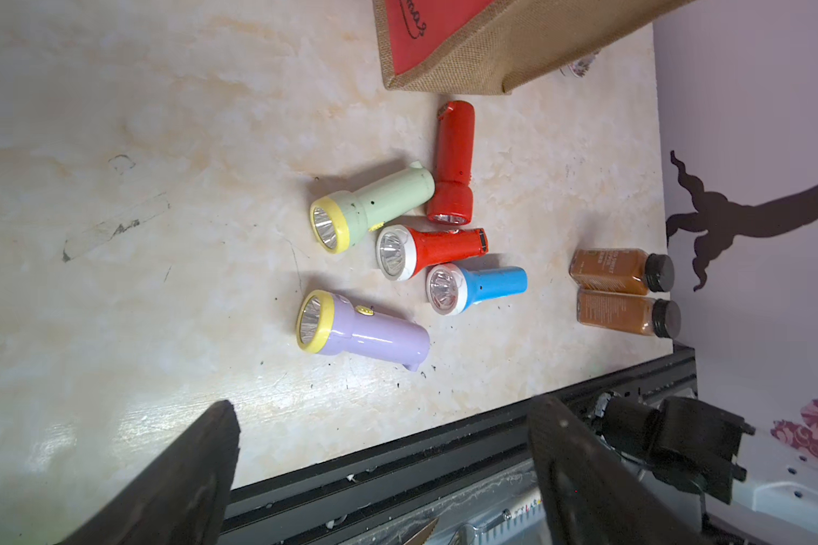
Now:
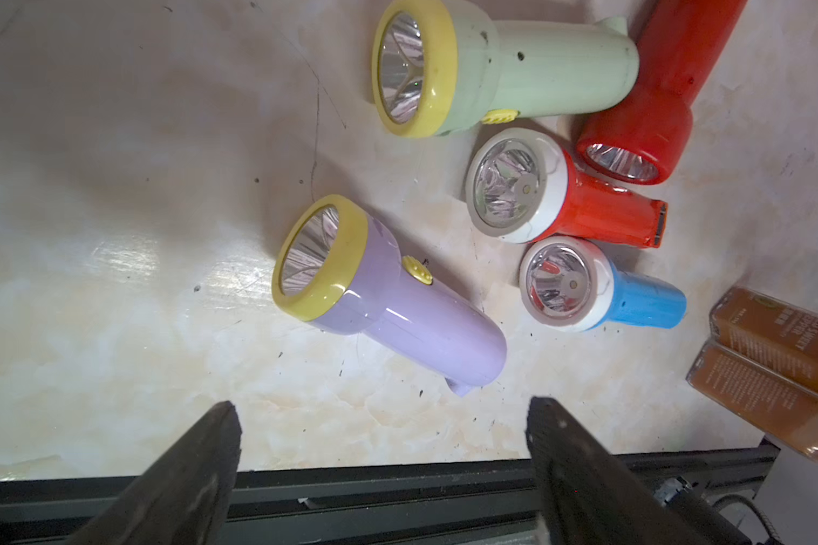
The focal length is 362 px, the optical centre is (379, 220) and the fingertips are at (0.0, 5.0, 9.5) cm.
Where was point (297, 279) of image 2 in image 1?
[307, 336]
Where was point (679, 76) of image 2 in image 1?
[455, 173]
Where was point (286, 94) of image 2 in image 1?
[278, 255]
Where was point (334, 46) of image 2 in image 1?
[294, 225]
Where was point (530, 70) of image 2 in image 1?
[380, 205]
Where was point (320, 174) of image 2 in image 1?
[304, 283]
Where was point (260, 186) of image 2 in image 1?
[278, 301]
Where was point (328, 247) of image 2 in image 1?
[318, 316]
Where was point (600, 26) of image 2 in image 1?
[408, 168]
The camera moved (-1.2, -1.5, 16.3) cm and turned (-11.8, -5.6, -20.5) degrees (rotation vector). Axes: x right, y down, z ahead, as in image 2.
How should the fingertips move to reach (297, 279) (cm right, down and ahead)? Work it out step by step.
In image 1: (307, 336)
Lens distortion: small, but non-square pixels can throw off triangulation
Estimated depth: about 12.7 cm
Right of the camera: about -2.9 cm
Down from the camera: about 1.9 cm
From the fingertips = (right, down, depth) - fingertips = (-2.9, 1.9, 12.7) - (0.0, 5.0, 9.5) = (-2.9, -3.1, 3.2) cm
Would closing now pinch that exact spot? no
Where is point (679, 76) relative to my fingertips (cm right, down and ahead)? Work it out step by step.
In image 1: (455, 173)
Lens distortion: small
Without the rotation = (455, 173) rotated by (11.8, 5.6, 20.5) degrees = (523, 132)
Shift in x = 523 - 679 = -156 px
Pixels from centre = 523 - 379 = 144 px
Depth = (focal length * move right - pixels from centre * move ahead) / shift = (362 * (-1.2) - 144 * 16.3) / (-156) = (-434.4 - 2347.2) / (-156) = -2781.6 / (-156) = 17.8 cm
Right of the camera: about 14.7 cm
Down from the camera: about -6.6 cm
From the fingertips = (right, down, depth) - fingertips = (14.7, -6.6, 17.8) - (0.0, 5.0, 9.5) = (14.7, -11.6, 8.3) cm
Would closing now pinch that exact spot? no
